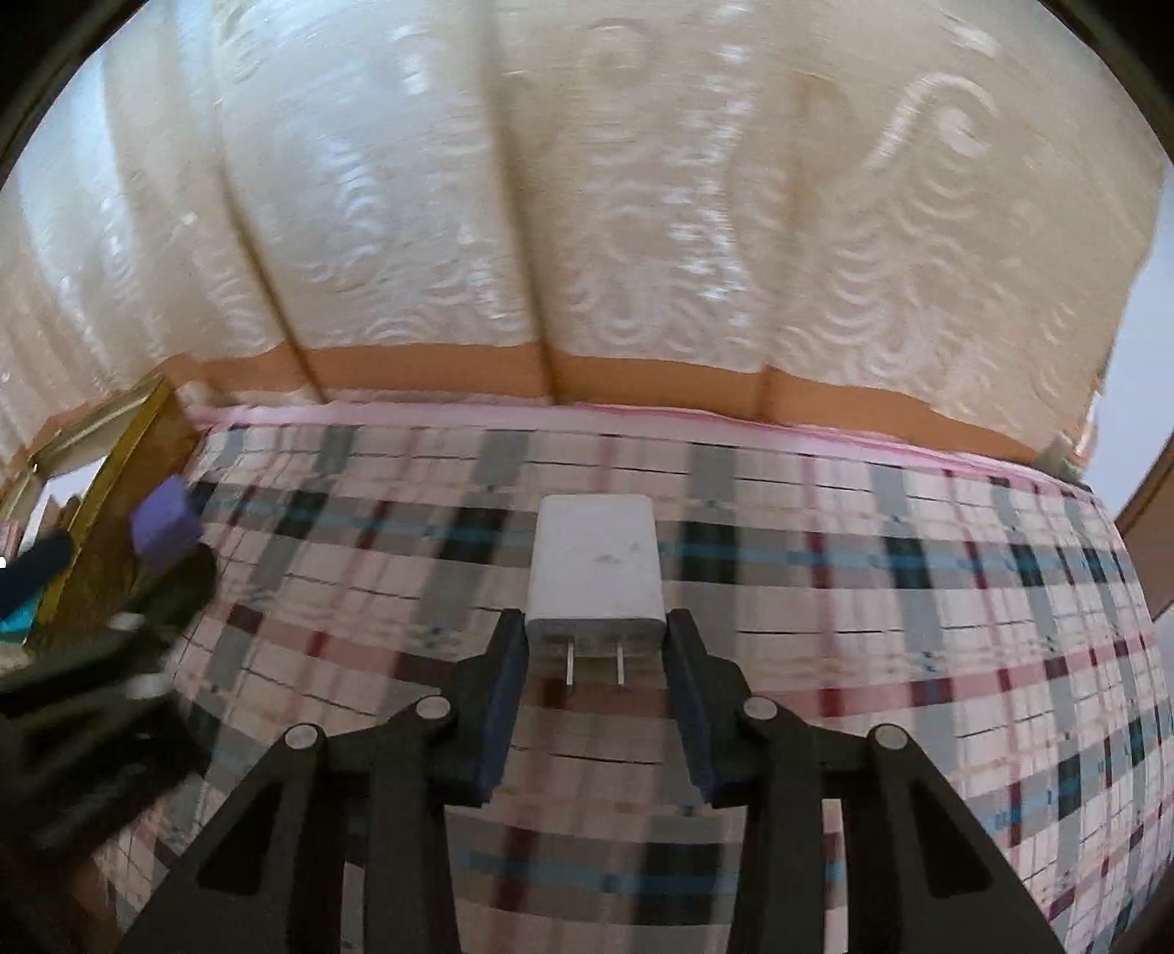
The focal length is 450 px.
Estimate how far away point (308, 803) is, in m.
0.05
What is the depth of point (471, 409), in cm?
20.1
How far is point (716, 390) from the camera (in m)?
0.19
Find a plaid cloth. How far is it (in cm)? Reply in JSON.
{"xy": [955, 604], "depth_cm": 13.3}
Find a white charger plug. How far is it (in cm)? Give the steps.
Location: (596, 597)
Edges: (528, 591), (662, 589)
Span in the image = √((662 − 528)² + (591 − 589)²) = 134 px
Physical span ≈ 3.6 cm
Distance from the camera = focal length × physical span / span in the image = 450 × 3.6 / 134 = 12.1 cm
